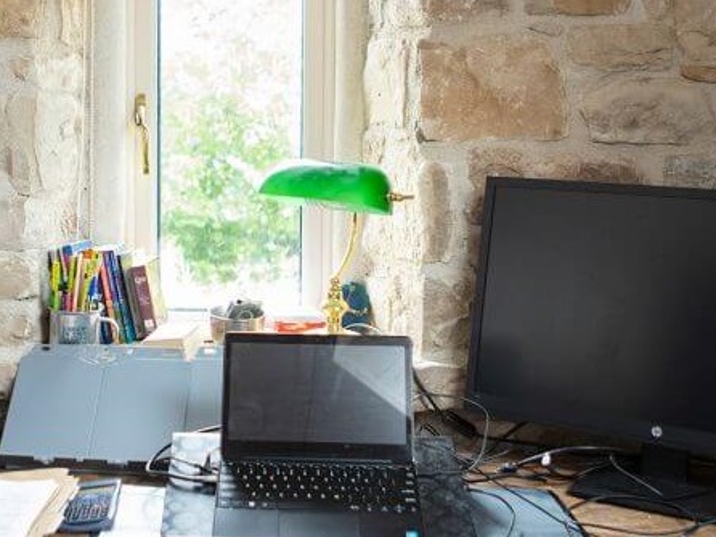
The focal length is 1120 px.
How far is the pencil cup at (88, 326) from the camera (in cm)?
216.6
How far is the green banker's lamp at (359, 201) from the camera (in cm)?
178.7
